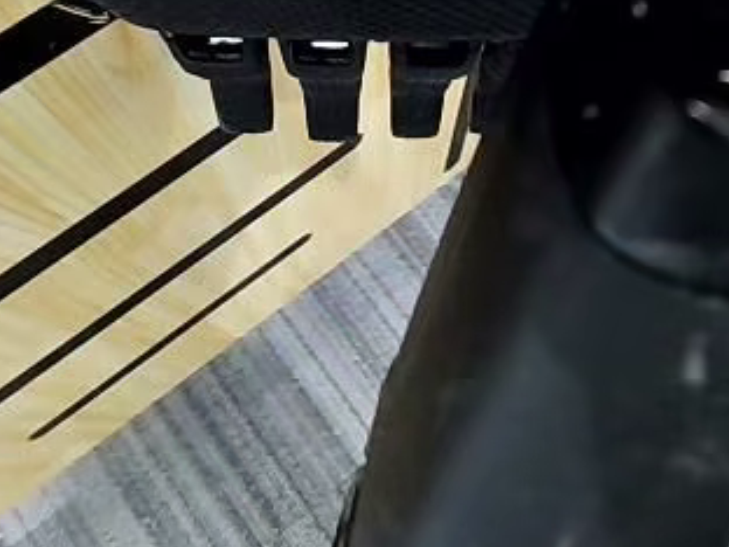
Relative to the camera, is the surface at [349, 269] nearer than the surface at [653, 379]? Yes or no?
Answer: No
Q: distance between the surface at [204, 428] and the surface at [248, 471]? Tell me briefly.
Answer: Best guess: 5.0 cm.
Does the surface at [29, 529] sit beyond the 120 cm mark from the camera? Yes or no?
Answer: No
